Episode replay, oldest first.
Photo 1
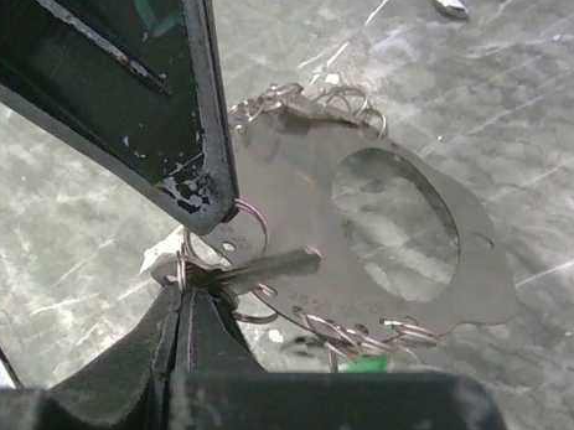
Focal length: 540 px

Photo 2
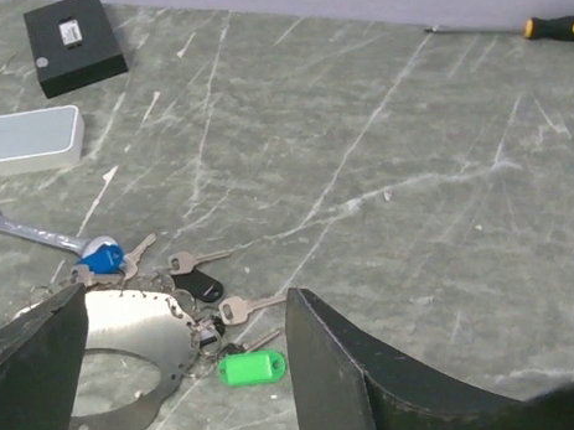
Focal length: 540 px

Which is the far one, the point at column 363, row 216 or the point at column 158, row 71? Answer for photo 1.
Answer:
the point at column 363, row 216
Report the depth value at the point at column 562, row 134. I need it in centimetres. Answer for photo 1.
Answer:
about 26.0cm
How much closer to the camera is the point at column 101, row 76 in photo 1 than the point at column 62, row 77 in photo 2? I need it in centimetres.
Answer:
45.9cm
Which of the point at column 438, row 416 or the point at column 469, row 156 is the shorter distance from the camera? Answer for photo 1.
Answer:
the point at column 438, row 416
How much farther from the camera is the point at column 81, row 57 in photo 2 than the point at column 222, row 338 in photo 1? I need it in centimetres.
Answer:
49.5cm
